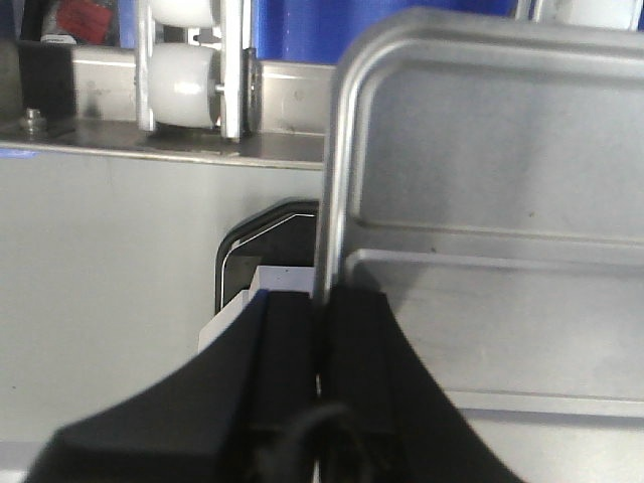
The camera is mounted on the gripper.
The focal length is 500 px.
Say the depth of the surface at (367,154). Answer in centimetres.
around 11 centimetres
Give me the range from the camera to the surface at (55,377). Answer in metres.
around 1.03 metres
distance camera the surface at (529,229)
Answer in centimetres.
around 11 centimetres
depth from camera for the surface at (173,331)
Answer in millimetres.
around 1013 millimetres
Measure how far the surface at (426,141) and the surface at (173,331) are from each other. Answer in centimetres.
around 98 centimetres
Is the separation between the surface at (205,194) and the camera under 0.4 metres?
nope
